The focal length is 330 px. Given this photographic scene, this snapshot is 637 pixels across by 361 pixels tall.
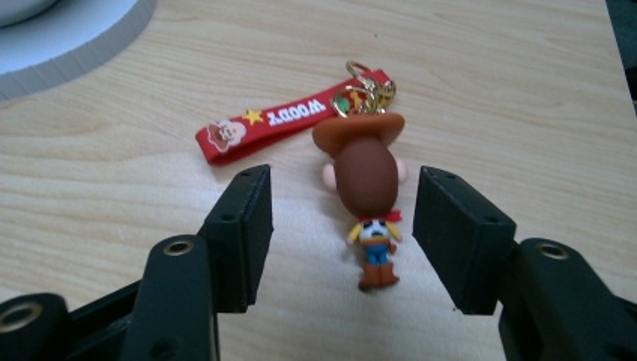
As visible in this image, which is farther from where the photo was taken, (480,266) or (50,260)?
(50,260)

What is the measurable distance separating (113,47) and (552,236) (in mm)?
255

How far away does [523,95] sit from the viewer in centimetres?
19.0

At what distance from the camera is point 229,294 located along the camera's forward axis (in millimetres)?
76

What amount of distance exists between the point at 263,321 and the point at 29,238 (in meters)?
0.107

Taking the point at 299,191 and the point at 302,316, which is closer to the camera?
the point at 302,316

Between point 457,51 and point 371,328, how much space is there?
0.177 metres

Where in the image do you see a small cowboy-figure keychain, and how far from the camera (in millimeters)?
(364, 181), 128 millimeters

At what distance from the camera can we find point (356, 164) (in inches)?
5.13

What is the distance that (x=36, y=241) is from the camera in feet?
0.450

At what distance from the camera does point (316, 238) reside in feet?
0.464

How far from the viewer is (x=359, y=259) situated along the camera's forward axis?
0.450 feet

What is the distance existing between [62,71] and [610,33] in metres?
0.349

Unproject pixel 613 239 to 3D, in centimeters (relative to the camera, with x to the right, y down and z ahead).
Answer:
(13.3, 2.7, 14.5)

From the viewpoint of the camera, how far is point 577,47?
0.709 ft

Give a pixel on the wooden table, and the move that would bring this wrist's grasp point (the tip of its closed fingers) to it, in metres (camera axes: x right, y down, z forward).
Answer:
(113, 226), offset (-0.098, 0.014, 0.029)

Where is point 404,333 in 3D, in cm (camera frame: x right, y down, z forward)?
(3.3, 5.8, 12.3)

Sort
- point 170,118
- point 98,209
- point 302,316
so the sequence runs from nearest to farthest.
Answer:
point 302,316
point 98,209
point 170,118

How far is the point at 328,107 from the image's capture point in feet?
0.574
